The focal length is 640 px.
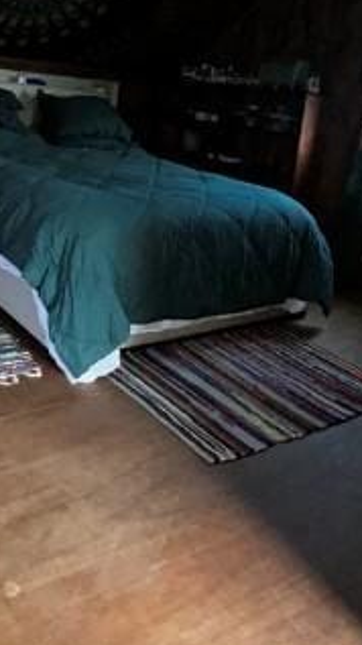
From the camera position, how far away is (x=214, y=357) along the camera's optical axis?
10.4ft

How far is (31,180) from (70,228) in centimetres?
53

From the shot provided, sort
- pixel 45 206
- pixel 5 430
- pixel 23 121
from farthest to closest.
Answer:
pixel 23 121, pixel 45 206, pixel 5 430

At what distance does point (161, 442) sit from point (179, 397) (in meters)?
0.34

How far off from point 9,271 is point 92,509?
131 centimetres

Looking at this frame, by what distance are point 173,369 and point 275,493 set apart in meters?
0.83

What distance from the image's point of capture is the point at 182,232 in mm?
2828

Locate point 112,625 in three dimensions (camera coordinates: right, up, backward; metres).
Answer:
(-0.18, -0.69, -1.69)

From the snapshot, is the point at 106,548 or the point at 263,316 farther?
the point at 263,316

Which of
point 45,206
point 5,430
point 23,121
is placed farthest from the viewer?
point 23,121

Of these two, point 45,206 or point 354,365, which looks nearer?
point 45,206

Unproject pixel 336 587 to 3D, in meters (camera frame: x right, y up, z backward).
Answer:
(0.40, -0.67, -1.98)

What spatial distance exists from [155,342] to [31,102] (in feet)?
7.64

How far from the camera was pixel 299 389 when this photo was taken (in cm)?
302

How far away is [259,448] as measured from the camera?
8.32ft

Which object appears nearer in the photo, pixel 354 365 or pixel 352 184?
pixel 354 365

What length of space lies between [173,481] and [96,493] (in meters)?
0.27

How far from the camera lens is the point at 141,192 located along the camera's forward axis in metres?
3.09

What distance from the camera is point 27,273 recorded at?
2.65 metres

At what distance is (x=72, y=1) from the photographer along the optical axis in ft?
13.0

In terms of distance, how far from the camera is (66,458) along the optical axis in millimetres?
2231

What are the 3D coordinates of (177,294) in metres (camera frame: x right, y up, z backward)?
(-0.02, 0.14, -2.91)

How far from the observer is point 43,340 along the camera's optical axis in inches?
113
